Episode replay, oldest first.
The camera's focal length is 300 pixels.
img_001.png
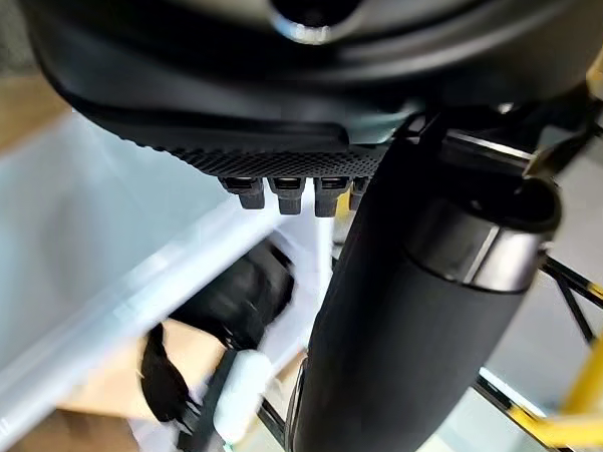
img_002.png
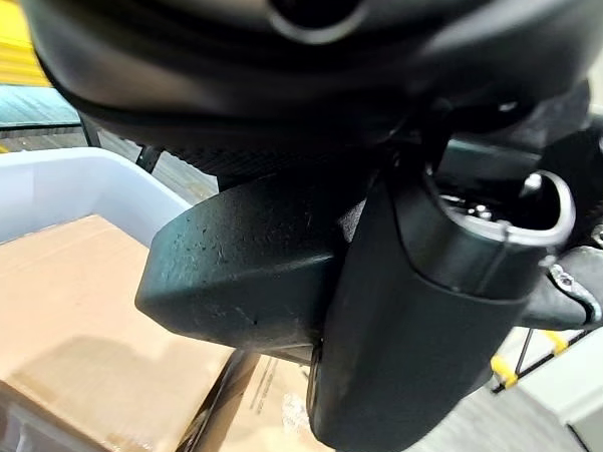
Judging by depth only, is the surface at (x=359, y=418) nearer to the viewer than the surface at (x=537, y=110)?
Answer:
No
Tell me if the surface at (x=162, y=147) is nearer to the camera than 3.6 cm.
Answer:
No
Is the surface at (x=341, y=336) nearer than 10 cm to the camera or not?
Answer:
Yes
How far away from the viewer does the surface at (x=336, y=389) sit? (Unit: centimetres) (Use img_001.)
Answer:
7.0 cm
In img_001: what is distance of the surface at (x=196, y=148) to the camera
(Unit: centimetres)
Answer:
6.6 cm
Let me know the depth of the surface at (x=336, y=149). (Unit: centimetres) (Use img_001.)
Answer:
6.4 cm
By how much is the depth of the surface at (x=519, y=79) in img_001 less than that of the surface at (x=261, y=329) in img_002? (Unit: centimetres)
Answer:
3.7 cm
